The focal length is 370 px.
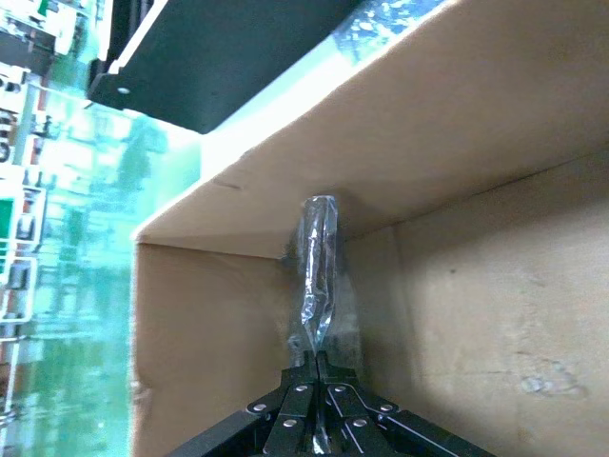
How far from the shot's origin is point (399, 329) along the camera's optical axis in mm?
287

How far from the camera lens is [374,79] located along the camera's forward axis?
139mm

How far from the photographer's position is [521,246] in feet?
0.760

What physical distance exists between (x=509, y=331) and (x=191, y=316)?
0.220 meters

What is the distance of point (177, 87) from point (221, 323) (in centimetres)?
30.4

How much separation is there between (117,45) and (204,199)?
0.397 m

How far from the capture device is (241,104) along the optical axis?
19.67 inches

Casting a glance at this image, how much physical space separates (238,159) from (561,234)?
191 millimetres

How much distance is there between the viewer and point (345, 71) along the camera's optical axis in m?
0.370

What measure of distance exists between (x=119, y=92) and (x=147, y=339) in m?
0.332

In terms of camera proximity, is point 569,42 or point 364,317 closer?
point 569,42

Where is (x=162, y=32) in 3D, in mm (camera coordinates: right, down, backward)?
(-140, -194, -370)

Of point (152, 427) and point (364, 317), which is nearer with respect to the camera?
point (152, 427)

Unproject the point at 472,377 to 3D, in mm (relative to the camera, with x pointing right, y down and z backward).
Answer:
(112, 99, -243)

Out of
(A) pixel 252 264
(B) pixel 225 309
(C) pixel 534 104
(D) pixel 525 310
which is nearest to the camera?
(C) pixel 534 104

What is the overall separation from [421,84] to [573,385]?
186 millimetres

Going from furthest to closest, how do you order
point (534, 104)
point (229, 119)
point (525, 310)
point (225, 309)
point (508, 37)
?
point (229, 119) → point (225, 309) → point (525, 310) → point (534, 104) → point (508, 37)

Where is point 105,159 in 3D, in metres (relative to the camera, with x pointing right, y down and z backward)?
(-1.906, -0.651, -3.592)

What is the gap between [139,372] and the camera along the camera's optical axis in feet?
0.799

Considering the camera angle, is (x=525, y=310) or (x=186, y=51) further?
(x=186, y=51)

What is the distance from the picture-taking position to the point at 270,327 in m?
0.336

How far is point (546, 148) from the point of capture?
0.658 feet

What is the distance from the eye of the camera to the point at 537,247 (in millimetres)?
225
